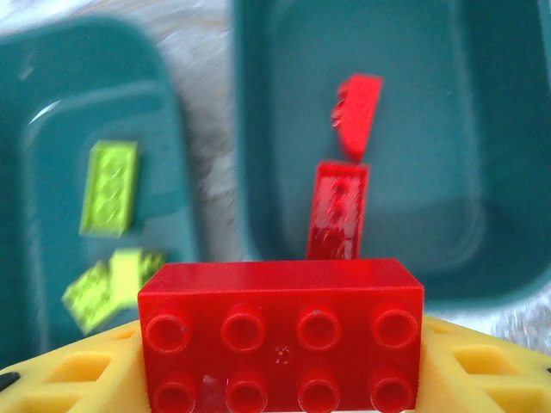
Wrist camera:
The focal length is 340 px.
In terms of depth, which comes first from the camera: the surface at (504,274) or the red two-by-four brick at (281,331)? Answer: red two-by-four brick at (281,331)
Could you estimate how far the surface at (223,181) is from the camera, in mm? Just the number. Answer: 246
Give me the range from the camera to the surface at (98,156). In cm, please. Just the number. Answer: 24.2
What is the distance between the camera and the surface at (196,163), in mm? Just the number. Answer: 250
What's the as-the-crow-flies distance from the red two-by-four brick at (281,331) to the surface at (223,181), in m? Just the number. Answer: 0.185
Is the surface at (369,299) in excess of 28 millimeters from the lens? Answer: Yes.
